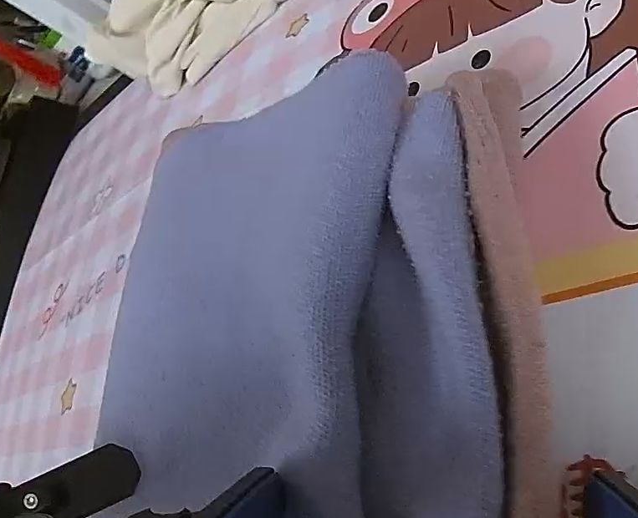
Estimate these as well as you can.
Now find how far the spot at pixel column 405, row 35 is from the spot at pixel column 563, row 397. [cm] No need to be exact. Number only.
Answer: 20
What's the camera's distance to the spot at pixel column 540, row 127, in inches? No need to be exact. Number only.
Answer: 8
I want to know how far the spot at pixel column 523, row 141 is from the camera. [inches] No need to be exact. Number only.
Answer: 8
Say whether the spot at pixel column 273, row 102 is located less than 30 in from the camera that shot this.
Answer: yes
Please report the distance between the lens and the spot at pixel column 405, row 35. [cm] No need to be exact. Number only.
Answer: 30
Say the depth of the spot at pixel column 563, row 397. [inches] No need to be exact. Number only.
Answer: 6
